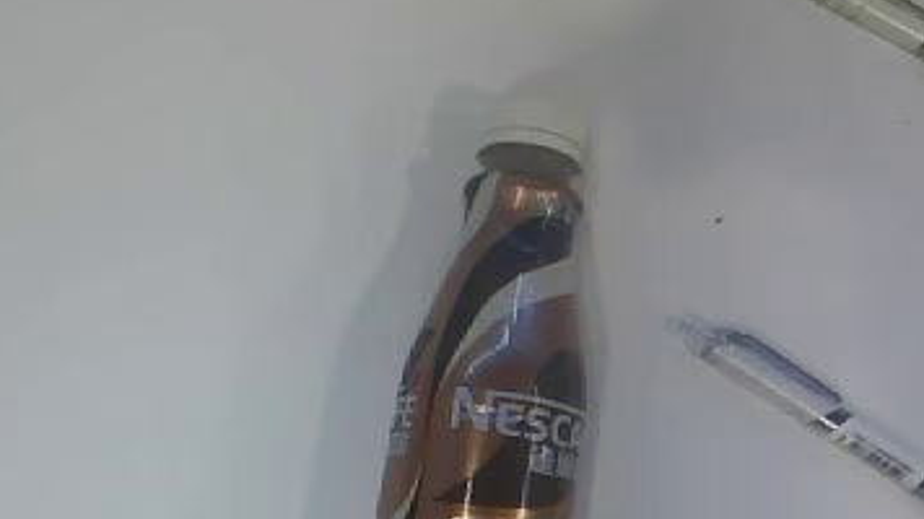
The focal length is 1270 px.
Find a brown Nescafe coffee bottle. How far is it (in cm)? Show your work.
Position in the image: (478, 499)
Edges: (411, 353), (585, 382)
Size in the image = √((585 - 411)² + (382 - 353)²) = 176 px
True size ≈ 5.2 cm
Distance = focal length · true size / size in the image = 1270 · 5.2 / 176 = 37.5 cm
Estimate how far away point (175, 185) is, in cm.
41.0
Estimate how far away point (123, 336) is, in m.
0.402
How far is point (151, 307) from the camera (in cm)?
40.4
